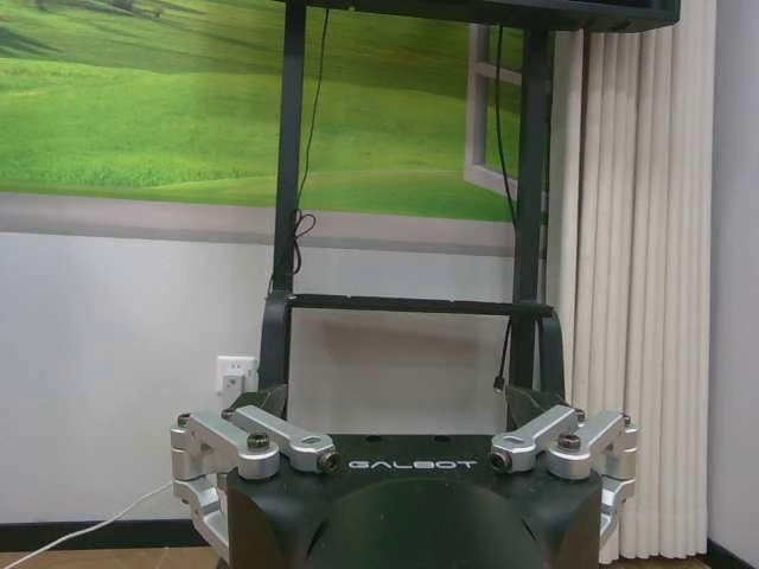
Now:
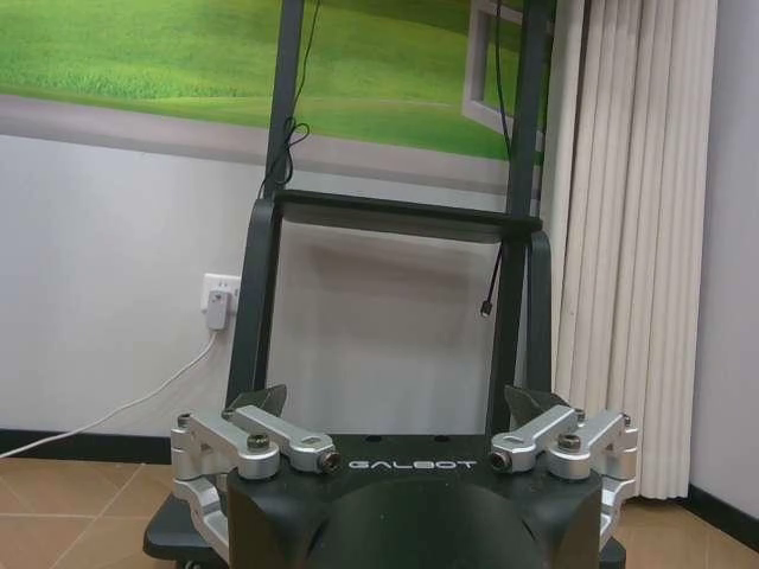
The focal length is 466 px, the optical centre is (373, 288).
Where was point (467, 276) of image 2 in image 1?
[479, 342]
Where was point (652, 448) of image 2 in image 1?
[669, 508]
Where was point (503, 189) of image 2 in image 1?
[510, 250]
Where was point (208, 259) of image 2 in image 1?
[220, 341]
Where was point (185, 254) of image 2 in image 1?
[197, 338]
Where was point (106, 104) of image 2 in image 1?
[110, 195]
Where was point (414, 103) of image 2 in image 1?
[417, 172]
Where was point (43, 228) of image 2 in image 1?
[55, 322]
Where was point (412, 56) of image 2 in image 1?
[412, 125]
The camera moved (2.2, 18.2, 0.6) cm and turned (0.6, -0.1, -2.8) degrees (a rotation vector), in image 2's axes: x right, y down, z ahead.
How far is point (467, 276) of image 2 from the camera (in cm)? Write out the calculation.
Same point in image 1: (479, 342)
Lens distortion: small
Without the rotation = (479, 342) rotated by (-0.6, 0.1, 2.8) degrees = (477, 352)
Disparity in y = 352 - 276 = 76 px
Pixels from centre = 352 - 288 = 64 px
Depth = (focal length * move down - pixels from centre * move ahead) / disparity = (466 * 18.2 - 64 * 0.6) / 76 = (8481.2 - 38.4) / 76 = 8442.8 / 76 = 111.1 cm
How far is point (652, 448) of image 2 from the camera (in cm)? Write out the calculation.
Same point in image 1: (669, 508)
Lens distortion: small
Without the rotation = (669, 508) rotated by (-0.6, 0.1, 2.8) degrees = (660, 529)
Disparity in y = 529 - 448 = 81 px
Pixels from centre = 529 - 288 = 241 px
Depth = (focal length * move down - pixels from centre * move ahead) / disparity = (466 * 18.2 - 241 * 0.6) / 81 = (8481.2 - 144.6) / 81 = 8336.6 / 81 = 102.9 cm
